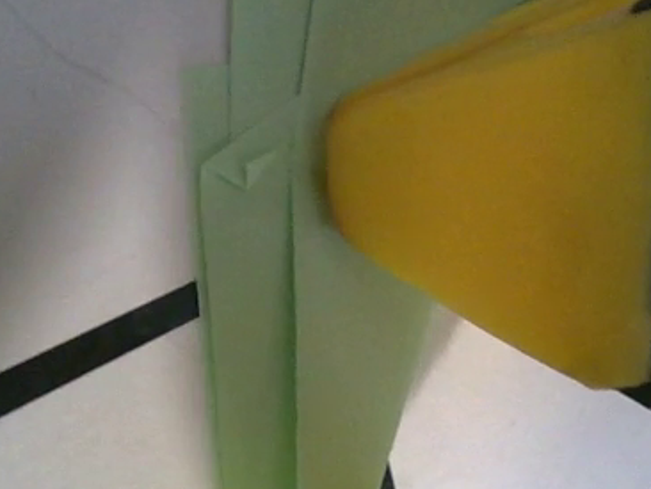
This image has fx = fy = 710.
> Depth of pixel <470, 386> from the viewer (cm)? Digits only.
10.8
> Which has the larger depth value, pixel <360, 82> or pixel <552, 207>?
pixel <360, 82>
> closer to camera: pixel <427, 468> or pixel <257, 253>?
pixel <257, 253>
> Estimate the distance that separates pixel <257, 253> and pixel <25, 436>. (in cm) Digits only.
2.9
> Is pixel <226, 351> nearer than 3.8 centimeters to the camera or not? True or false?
False
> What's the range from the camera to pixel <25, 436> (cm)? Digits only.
6.8
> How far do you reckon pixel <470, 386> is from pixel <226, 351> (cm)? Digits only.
4.5
